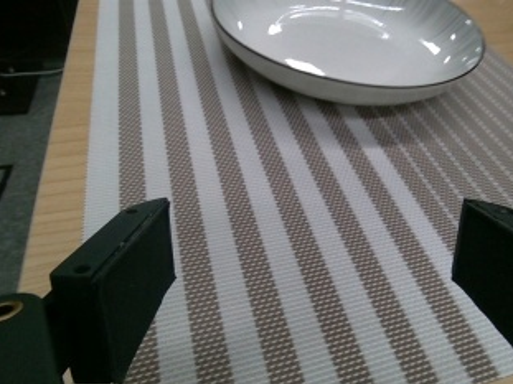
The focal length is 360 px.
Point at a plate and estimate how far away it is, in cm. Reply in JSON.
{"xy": [348, 43], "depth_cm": 26.7}
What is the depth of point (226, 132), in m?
0.193
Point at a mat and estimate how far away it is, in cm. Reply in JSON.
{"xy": [304, 248], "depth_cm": 15.1}
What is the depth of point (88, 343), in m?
0.063
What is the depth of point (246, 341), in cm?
12.4
